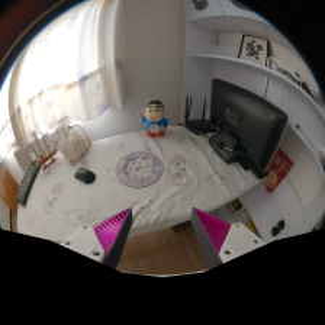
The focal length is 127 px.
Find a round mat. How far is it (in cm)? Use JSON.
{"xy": [134, 168], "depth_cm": 57.4}
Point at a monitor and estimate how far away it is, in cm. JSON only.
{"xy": [247, 126], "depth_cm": 47.2}
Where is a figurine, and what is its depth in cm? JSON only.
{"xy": [154, 118], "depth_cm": 64.4}
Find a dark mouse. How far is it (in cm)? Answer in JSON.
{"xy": [86, 176], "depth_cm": 49.6}
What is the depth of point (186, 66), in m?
0.741
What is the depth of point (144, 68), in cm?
71.2
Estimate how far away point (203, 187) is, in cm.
51.5
